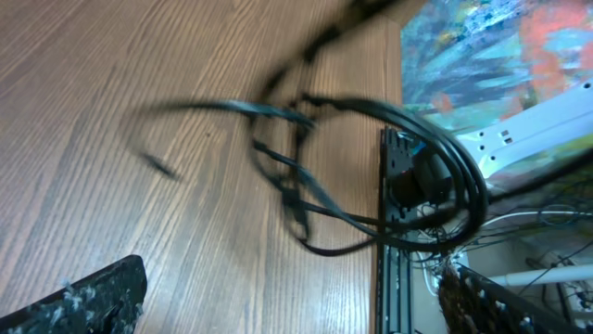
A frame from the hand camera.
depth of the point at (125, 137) About 0.418m
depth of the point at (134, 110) About 0.439m
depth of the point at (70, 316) About 0.064m
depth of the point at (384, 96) About 0.689m
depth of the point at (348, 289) About 0.462m
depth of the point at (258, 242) About 0.435m
